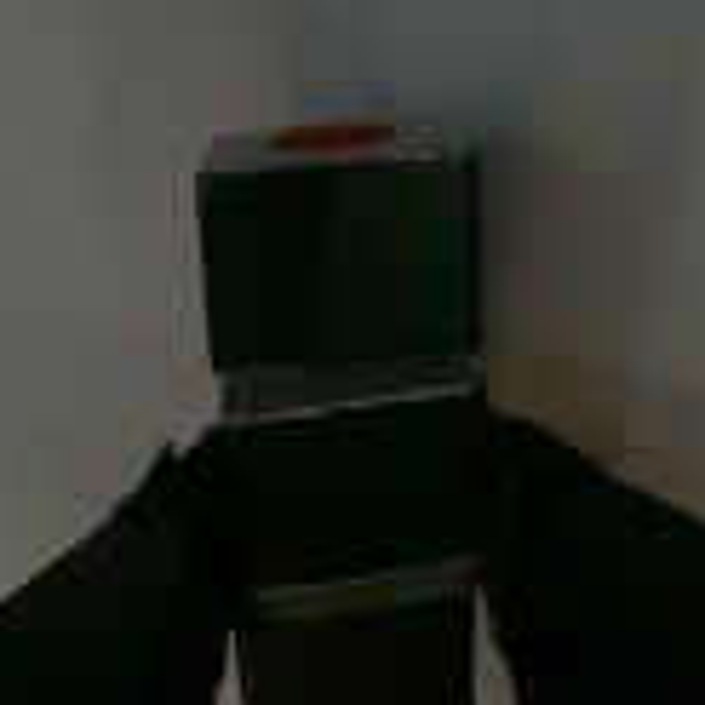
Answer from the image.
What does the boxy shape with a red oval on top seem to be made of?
Possibly cardboard or plastic
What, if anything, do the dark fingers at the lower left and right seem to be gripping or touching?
They seem to be on either side of a stack of dark, boxy shapes, but it's too dark to tell whether they touch it.
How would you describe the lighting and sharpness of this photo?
The photo is very dark and rather blurry.
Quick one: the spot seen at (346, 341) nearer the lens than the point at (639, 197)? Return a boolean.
True
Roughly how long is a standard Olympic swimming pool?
50 metres
